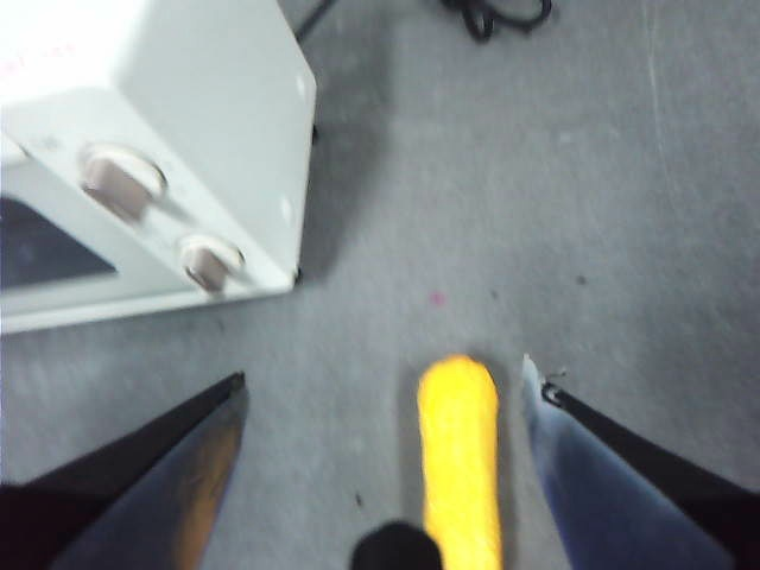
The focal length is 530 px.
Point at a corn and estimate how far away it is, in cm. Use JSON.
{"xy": [460, 456], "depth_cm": 27.2}
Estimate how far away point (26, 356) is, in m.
0.426
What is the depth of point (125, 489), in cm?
7.8
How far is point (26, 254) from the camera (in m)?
0.325
